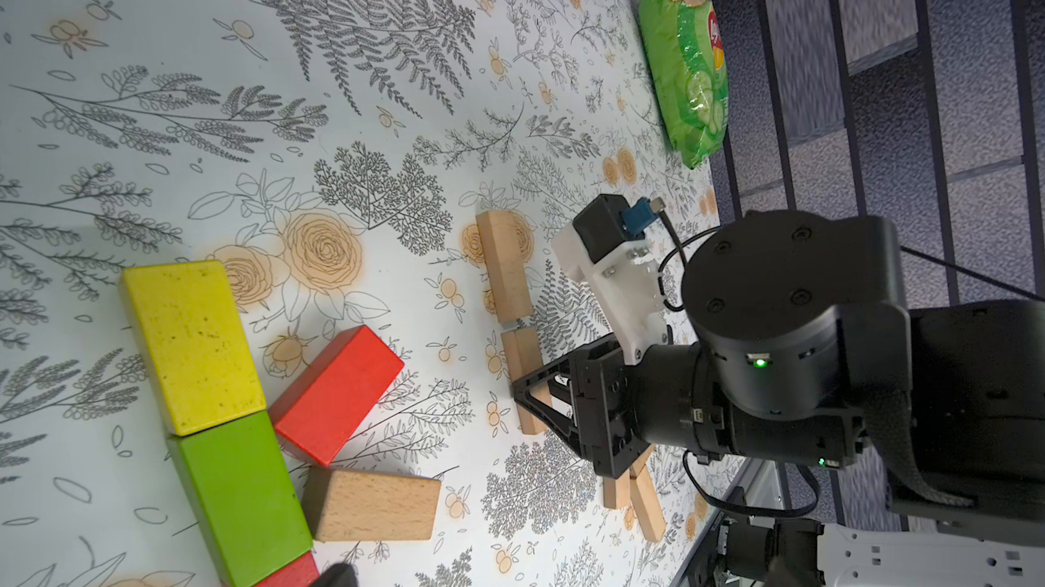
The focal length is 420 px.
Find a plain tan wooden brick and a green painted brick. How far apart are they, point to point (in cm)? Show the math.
Plain tan wooden brick: at (356, 505), depth ≈ 19.6 cm
Green painted brick: at (228, 461), depth ≈ 16.2 cm
Gap across the image ≈ 4.4 cm
Depth gap = 19.6 − 16.2 = 3.4 cm
Distance = √(gap across the image² + depth gap²) = √(4.4² + 3.4²) = 5.6 cm
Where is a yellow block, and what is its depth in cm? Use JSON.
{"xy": [179, 302], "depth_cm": 15.5}
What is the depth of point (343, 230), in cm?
23.2
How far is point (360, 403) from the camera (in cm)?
20.1
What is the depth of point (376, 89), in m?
0.254
